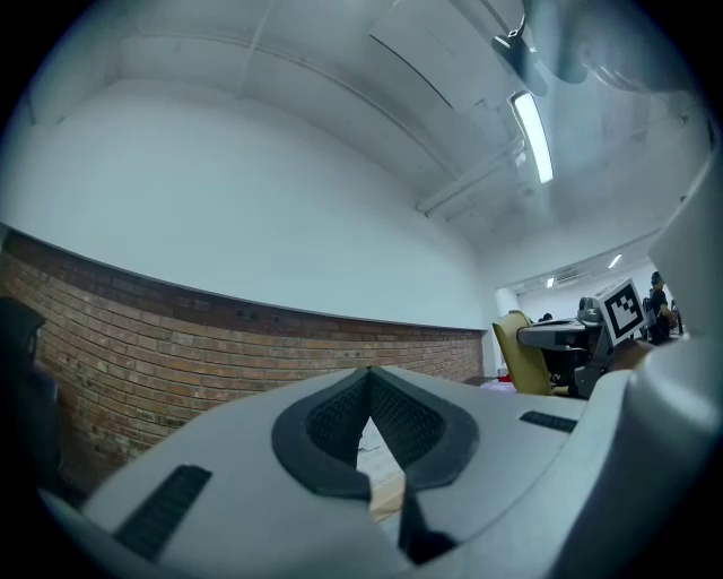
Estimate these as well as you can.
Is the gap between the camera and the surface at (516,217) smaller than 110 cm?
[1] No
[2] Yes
1
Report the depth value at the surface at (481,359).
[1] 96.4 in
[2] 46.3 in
1
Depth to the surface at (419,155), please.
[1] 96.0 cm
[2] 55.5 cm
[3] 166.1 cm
3
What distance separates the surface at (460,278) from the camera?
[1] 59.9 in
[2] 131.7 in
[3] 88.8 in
3
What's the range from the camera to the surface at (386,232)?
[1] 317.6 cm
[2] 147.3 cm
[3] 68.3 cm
2
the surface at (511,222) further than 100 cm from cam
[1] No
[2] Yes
2
